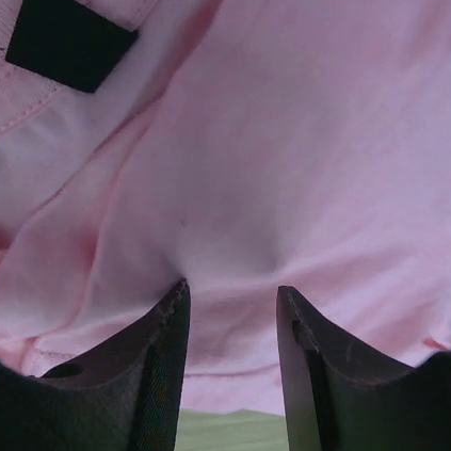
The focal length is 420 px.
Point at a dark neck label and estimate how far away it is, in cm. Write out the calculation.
Location: (68, 36)
Endpoints: (49, 78), (84, 7)
Apparent size = √((84 - 49)² + (78 - 7)²) = 79 px
Actual size ≈ 1.7 cm
Depth = focal length × actual size / apparent size = 420 × 1.7 / 79 = 9.0 cm
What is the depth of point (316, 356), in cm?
8.4
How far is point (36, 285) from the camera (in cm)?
12.3
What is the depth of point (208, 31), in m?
0.092
